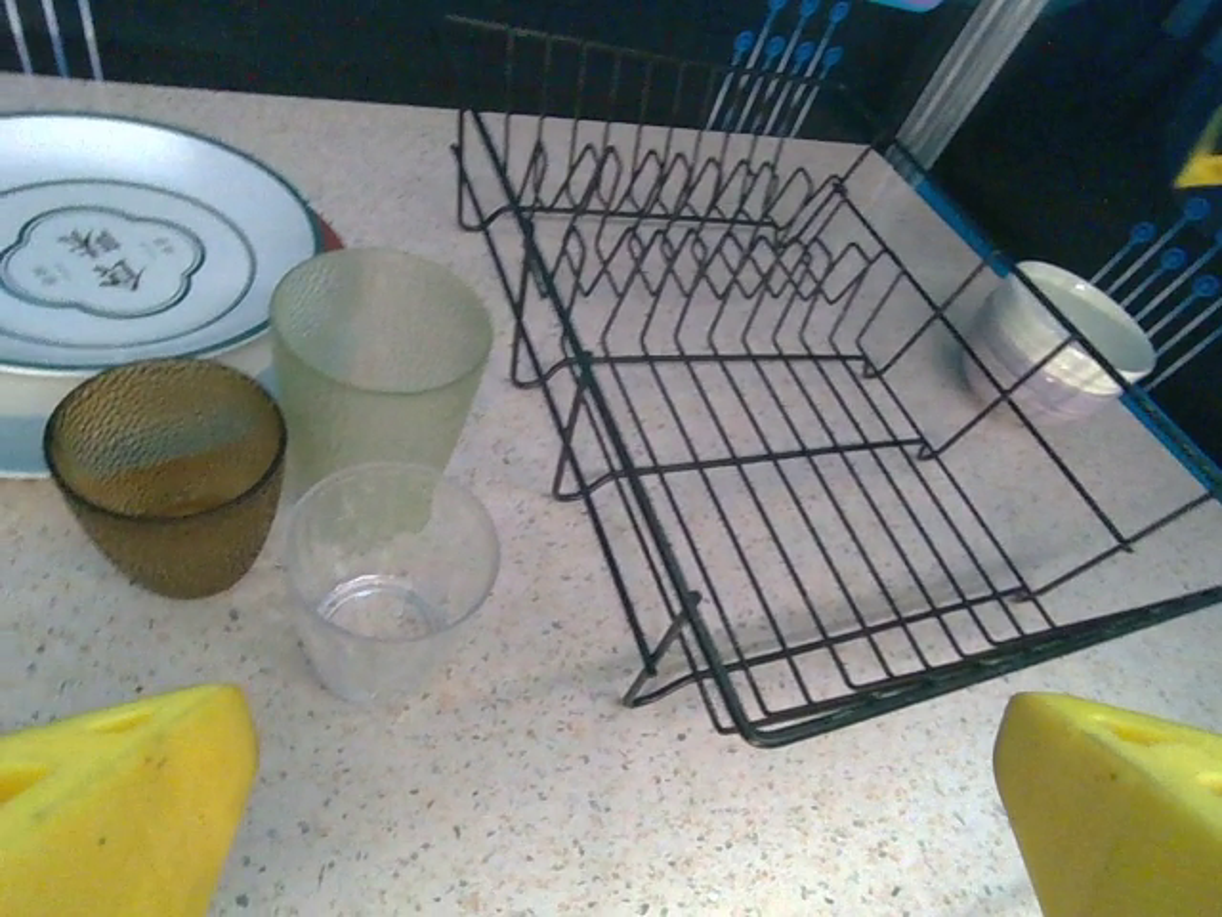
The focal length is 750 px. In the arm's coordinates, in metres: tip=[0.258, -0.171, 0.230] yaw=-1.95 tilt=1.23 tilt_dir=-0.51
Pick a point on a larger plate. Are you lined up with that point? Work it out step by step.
Larger plate: pixel (149, 239)
Going straight down, the gripper lands: below the picture
Offset right in the picture ≈ -0.193 m
Offset up in the picture ≈ 0.298 m
Picture right, in the arm's axes = (cos(yaw), sin(yaw)) = (cos(-1.95), sin(-1.95)) = (-0.370, -0.929)
Picture up, in the arm's axes = (-sin(yaw), cos(yaw)) = (0.929, -0.370)
Move = offset right · picture right + offset up · picture up = -0.193 · (-0.370, -0.929) + 0.298 · (0.929, -0.370) = (0.348, 0.069) m
Goal = tip + move = (0.258, -0.171) + (0.348, 0.069) = (0.606, -0.102) m
Length of the move = √(0.348² + 0.069²) = 0.355 m
Lined up (within 0.02 m)? 0.355 ≥ 0.02, so no
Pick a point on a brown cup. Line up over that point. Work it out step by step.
Brown cup: pixel (163, 449)
Going straight down, the gripper lands: below the picture
Offset right in the picture ≈ -0.133 m
Offset up in the picture ≈ 0.162 m
Picture right, in the arm's axes = (cos(yaw), sin(yaw)) = (cos(-1.95), sin(-1.95)) = (-0.370, -0.929)
Picture up, in the arm's axes = (-sin(yaw), cos(yaw)) = (0.929, -0.370)
Move = offset right · picture right + offset up · picture up = -0.133 · (-0.370, -0.929) + 0.162 · (0.929, -0.370) = (0.200, 0.064) m
Goal = tip + move = (0.258, -0.171) + (0.200, 0.064) = (0.458, -0.107) m
Length of the move = √(0.200² + 0.064²) = 0.210 m
Lined up before moving (within 0.02 m)? 0.210 ≥ 0.02, so no
